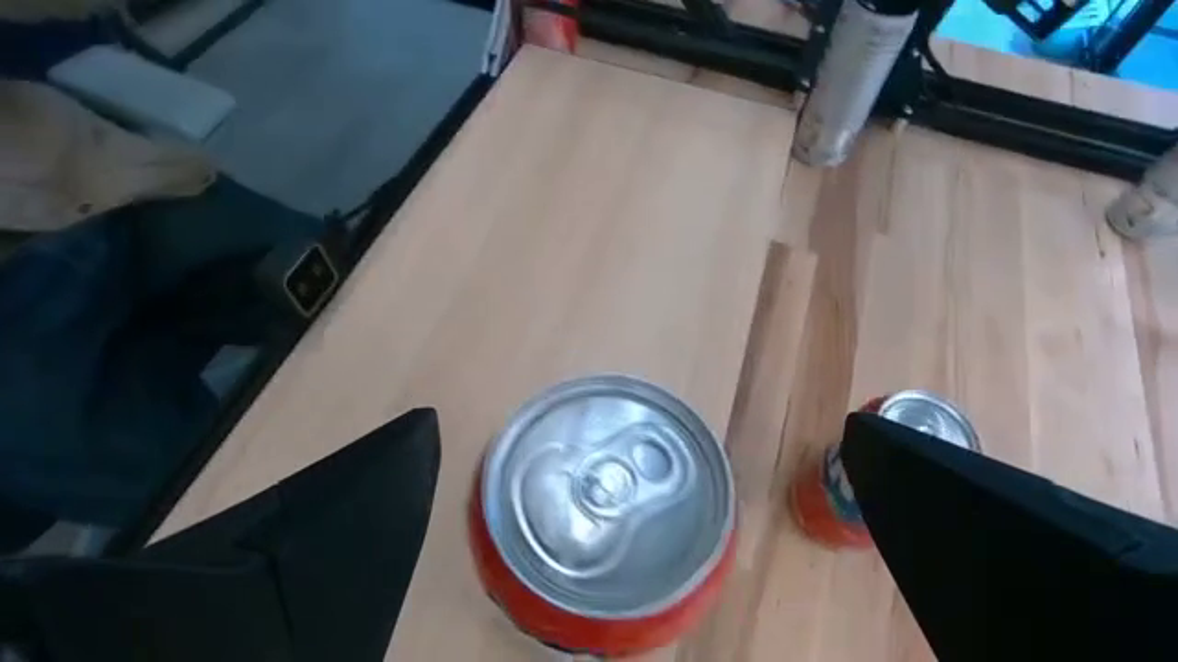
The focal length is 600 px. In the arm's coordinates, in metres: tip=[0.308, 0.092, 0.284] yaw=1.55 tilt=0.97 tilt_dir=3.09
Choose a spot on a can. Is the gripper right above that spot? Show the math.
Can: at (602, 497)
Where the gripper would land: (641, 486)
Offset right in the image ~ -0.009 m
Offset up in the image ~ -0.003 m
Image right, in the arm's axes = (cos(yaw), sin(yaw)) = (cos(1.55), sin(1.55)) = (0.021, 1.000)
Image up, in the arm's axes = (-sin(yaw), cos(yaw)) = (-1.000, 0.021)
Move = offset right * image right + offset up * image up = -0.009 * (0.021, 1.000) + (-0.003) * (-1.000, 0.021) = (0.003, -0.009) m
Goal = tip + move = (0.308, 0.092) + (0.003, -0.009) = (0.311, 0.083) m
Length of the move = sqrt(0.003**2 + (-0.009)**2) = 0.009 m
Lined up (within 0.02 m)? 0.009 < 0.02, so yes
